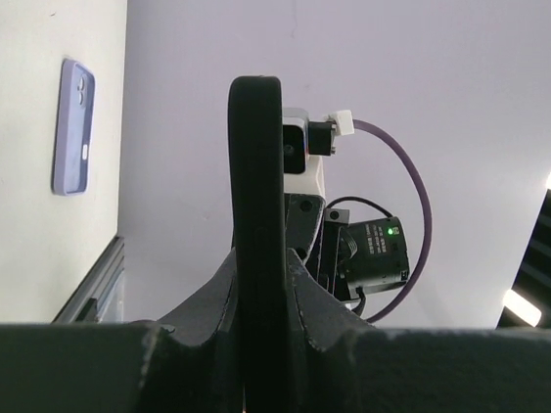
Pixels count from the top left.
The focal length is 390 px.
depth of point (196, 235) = 808 mm
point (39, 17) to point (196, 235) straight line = 524 mm
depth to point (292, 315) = 83 mm
